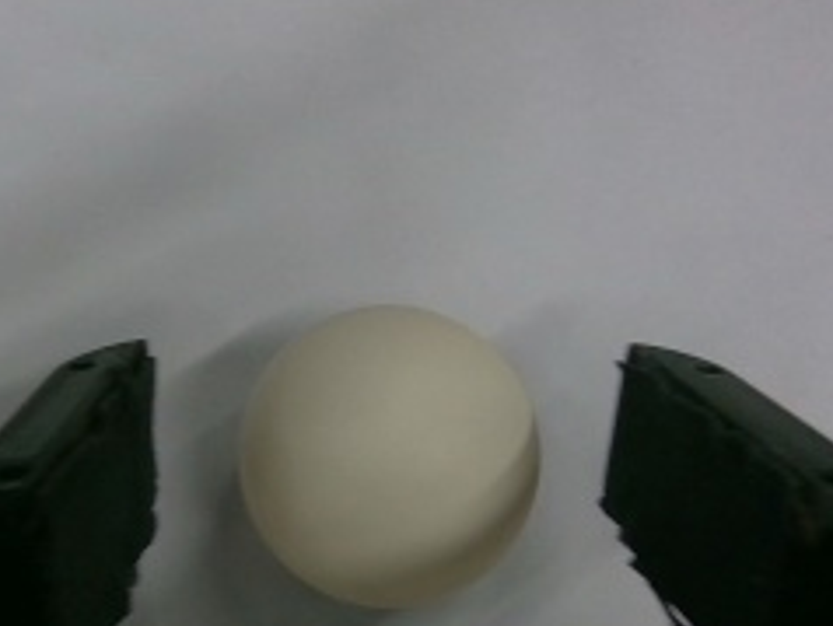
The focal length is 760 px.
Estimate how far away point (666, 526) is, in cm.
8.5
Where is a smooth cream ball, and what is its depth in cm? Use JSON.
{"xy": [390, 466], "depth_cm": 8.9}
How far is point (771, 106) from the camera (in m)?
0.143
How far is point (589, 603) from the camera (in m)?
0.121
